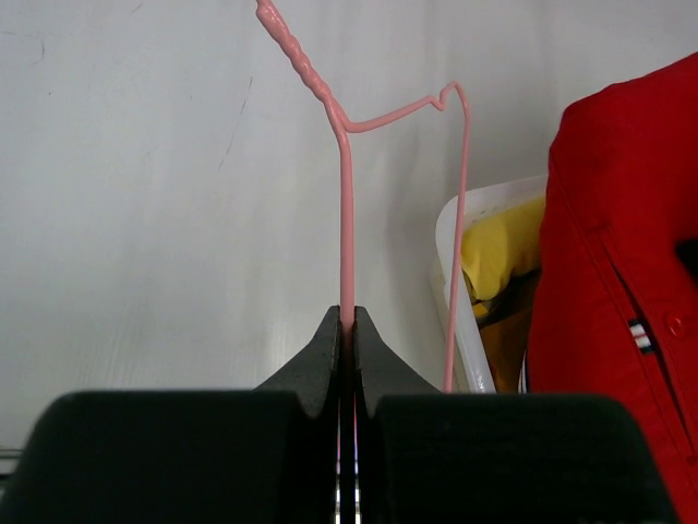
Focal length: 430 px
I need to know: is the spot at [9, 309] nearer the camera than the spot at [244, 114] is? Yes
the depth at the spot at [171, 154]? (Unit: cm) Around 35.2 centimeters
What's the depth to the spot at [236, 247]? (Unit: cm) Around 35.2 centimeters
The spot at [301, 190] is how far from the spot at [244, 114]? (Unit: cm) Around 8.5 centimeters
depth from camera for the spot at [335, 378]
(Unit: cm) Around 8.7 centimeters
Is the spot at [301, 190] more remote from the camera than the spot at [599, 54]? No
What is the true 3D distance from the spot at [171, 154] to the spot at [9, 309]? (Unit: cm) Around 16.4 centimeters
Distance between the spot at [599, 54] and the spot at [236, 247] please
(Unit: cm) Around 48.9 centimeters
